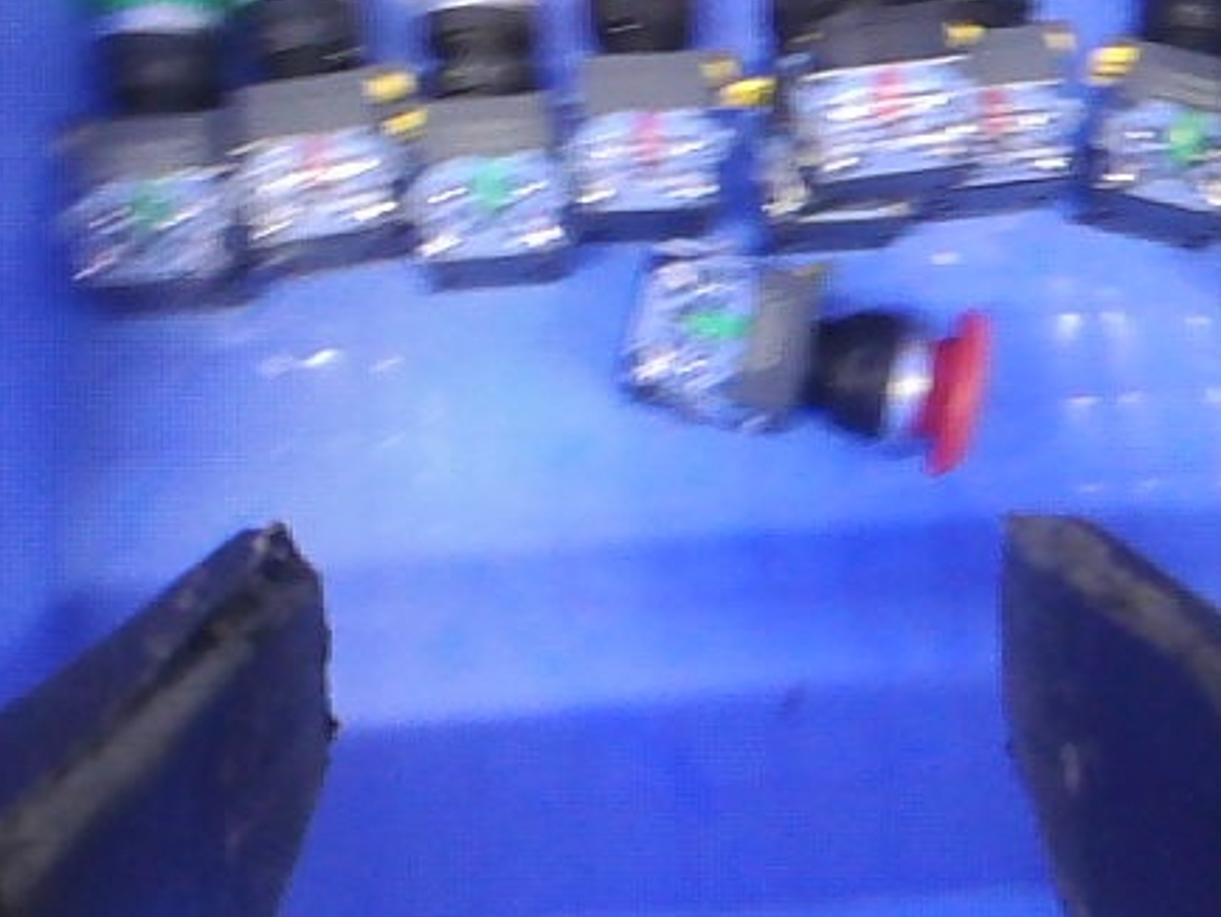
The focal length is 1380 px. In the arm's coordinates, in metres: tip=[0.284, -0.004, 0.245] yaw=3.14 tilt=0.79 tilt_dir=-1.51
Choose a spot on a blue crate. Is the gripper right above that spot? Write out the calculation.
Blue crate: at (673, 780)
Where the gripper would land: (674, 846)
Error right in the picture ≈ 0.000 m
Error up in the picture ≈ 0.012 m
Picture right, in the arm's axes = (cos(yaw), sin(yaw)) = (cos(3.14), sin(3.14)) = (-1.000, 0.002)
Picture up, in the arm's axes = (-sin(yaw), cos(yaw)) = (-0.002, -1.000)
Move = error right × picture right + error up × picture up = 0.000 × (-1.000, 0.002) + 0.012 × (-0.002, -1.000) = (0.000, -0.012) m
Target = tip + move = (0.284, -0.004) + (0.000, -0.012) = (0.284, -0.016) m
Length of the move = √(0.000² + (-0.012)²) = 0.012 m
Lined up (within 0.02 m)? 0.012 < 0.02, so yes
